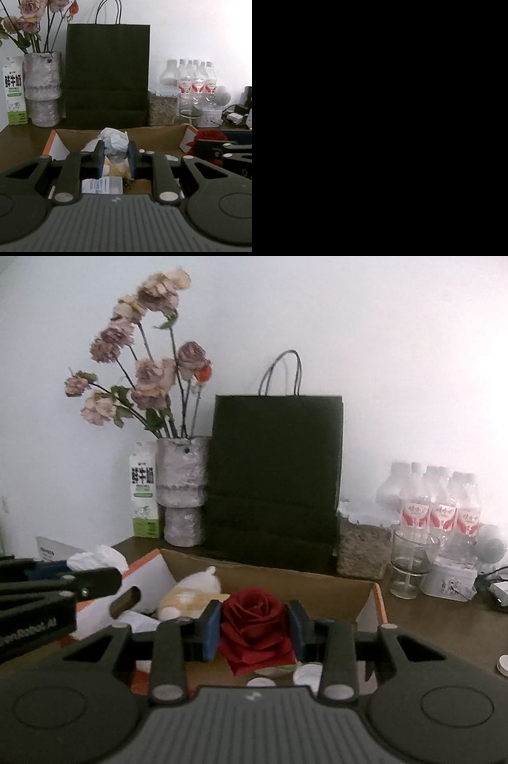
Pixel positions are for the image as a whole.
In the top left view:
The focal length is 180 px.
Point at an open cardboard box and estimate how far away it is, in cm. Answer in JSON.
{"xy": [154, 137], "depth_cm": 42.5}
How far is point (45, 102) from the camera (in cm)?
54.5
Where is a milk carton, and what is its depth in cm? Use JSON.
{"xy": [14, 91], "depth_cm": 53.4}
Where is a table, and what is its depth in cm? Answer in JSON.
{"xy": [22, 137], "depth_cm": 48.5}
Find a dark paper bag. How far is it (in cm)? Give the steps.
Pixel: (107, 77)
Endpoints: (64, 76), (148, 77)
Size in pixels = sqrt((148 - 64)^2 + (77 - 76)^2) = 84 px
Actual size: about 25.5 cm
Depth = focal length * actual size / size in pixels = 180 * 25.5 / 84 = 54.6 cm
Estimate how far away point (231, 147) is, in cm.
13.2
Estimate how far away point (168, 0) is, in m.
0.59
